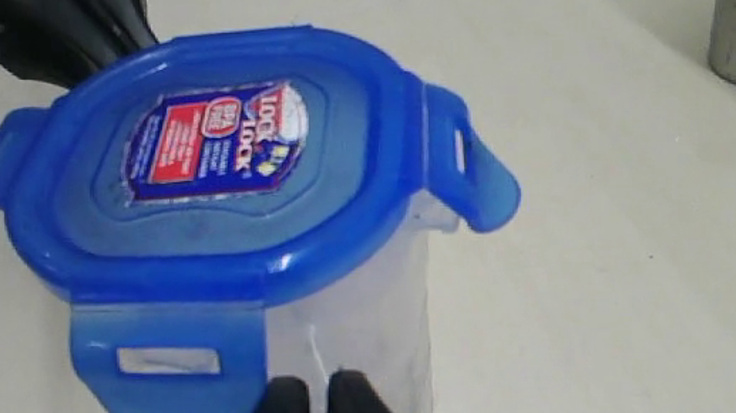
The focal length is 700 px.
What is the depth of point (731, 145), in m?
0.37
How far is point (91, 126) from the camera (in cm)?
15.8
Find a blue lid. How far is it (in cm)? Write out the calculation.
Pixel: (215, 177)
Opposite edges: (74, 306), (393, 62)
Size in the image = sqrt((393 - 74)^2 + (306 - 62)^2) = 402 px
Real size ≈ 8.1 cm
Depth = focal length * real size / size in the image = 700 * 8.1 / 402 = 14.1 cm
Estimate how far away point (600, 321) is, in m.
0.31
